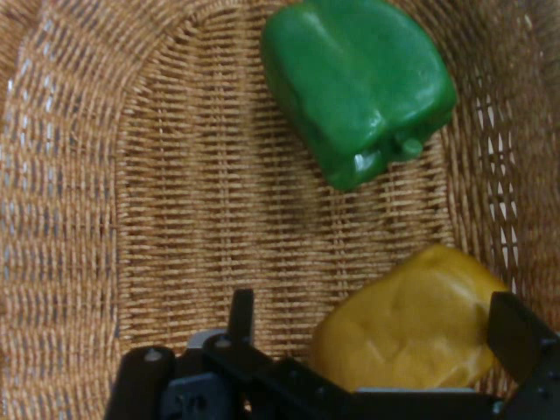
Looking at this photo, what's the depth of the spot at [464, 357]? Roughly 183 mm
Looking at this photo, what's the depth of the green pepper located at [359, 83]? Roughly 198 mm
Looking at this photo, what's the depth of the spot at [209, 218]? Roughly 264 mm
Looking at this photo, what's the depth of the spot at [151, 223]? Roughly 268 mm
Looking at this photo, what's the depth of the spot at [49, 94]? Roughly 259 mm
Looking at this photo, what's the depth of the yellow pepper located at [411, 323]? Roughly 190 mm
